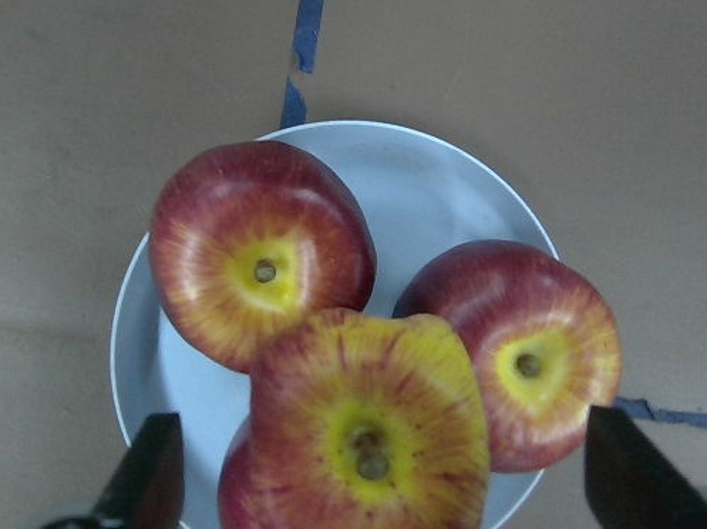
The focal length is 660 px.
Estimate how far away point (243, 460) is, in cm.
15.6
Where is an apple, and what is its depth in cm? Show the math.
Pixel: (261, 243)
Endpoints: (161, 296), (351, 193)
Apparent size = sqrt((351 - 161)**2 + (296 - 193)**2) = 216 px
Actual size ~ 6.8 cm
Depth = focal length * actual size / apparent size = 660 * 6.8 / 216 = 20.8 cm
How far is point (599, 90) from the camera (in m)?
0.279
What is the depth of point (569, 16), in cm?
27.7
